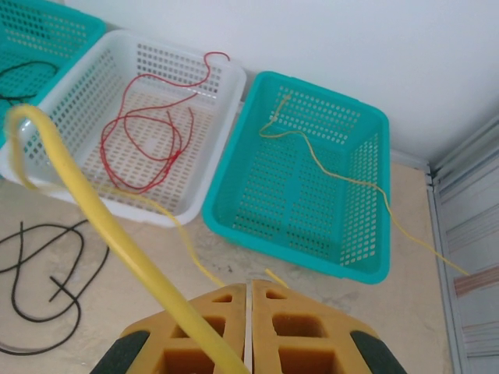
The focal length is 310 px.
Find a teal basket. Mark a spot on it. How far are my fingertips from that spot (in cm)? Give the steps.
Where the fingertips would meet: pixel (249, 295), depth ≈ 9.4 cm
Teal basket: pixel (270, 202), depth ≈ 54.7 cm
Ahead = object depth − fingertip depth = 54.7 − 9.4 = 45.3 cm
Right of the fingertips ≈ 4.1 cm
Down from the fingertips ≈ -0.4 cm
Total distance = √(ahead² + right² + down²) = √(45.3² + 4.1² + (-0.4)²) = 45.5 cm
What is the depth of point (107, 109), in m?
0.565
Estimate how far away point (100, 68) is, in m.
0.534
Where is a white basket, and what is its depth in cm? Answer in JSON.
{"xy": [83, 101], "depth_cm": 50.6}
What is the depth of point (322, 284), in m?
0.488
